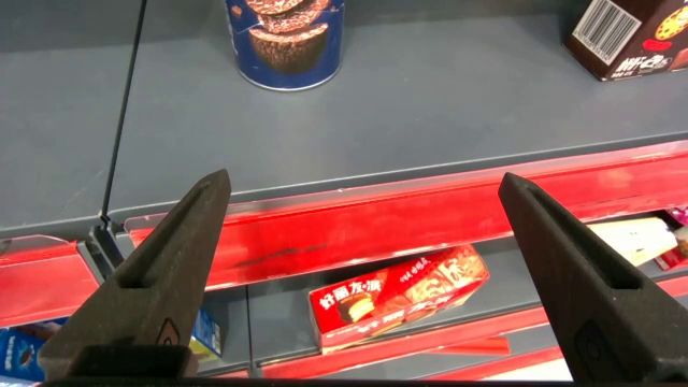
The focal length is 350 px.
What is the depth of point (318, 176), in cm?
17.4
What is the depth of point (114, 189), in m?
0.167
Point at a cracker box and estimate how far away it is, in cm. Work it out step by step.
Pixel: (363, 305)
Edges: (314, 323), (486, 269)
Span in pixels = √((486 − 314)² + (323 − 269)²) = 180 px
Real span ≈ 23.0 cm
Depth = focal length × real span ÷ span in pixels = 350 × 23.0 ÷ 180 = 44.7 cm
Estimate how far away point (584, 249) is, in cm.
8.7
